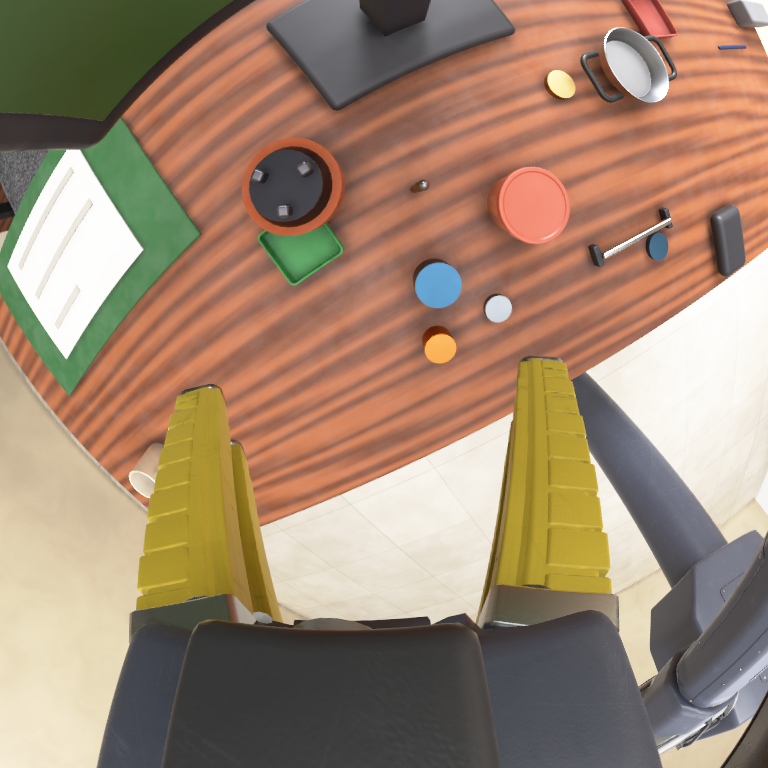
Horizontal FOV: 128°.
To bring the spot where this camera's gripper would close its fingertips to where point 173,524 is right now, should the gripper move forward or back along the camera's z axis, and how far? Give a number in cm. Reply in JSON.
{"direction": "back", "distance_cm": 7.8}

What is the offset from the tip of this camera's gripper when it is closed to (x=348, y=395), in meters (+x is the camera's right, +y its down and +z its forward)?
(-0.050, 0.006, 0.394)

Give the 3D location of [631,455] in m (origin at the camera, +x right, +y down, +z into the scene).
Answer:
(0.574, 0.166, 0.646)

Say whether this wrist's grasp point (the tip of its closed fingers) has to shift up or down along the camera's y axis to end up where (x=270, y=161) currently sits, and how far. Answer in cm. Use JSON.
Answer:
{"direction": "up", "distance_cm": 24.4}

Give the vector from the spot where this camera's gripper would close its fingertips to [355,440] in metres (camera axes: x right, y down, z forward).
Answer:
(-0.043, 0.085, 0.439)

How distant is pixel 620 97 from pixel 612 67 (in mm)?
60

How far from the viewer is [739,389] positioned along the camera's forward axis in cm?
146.8

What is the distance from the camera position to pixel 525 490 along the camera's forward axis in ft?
0.243

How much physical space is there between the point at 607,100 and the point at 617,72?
76 mm

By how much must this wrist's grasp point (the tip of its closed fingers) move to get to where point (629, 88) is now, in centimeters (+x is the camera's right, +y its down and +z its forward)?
(35.9, -43.8, 12.6)

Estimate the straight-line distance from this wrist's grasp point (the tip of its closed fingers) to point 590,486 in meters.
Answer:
0.095

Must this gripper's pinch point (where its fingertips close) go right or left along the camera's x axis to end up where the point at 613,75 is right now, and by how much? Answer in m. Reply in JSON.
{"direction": "right", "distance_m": 0.312}

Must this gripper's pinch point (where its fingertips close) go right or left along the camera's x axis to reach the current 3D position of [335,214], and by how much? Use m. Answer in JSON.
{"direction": "left", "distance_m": 0.057}

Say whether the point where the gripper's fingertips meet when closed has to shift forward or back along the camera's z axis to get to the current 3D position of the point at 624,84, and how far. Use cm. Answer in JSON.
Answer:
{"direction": "forward", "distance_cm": 12.5}

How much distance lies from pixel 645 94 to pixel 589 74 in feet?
0.399

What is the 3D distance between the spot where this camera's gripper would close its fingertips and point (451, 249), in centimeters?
35.7

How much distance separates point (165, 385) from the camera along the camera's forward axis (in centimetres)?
52.5

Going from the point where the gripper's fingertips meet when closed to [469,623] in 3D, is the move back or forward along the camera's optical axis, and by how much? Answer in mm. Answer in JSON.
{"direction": "back", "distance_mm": 98}

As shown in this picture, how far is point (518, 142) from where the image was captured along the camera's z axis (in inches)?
13.93

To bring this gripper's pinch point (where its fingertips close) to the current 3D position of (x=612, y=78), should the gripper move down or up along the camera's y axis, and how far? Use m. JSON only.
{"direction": "up", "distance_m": 0.429}
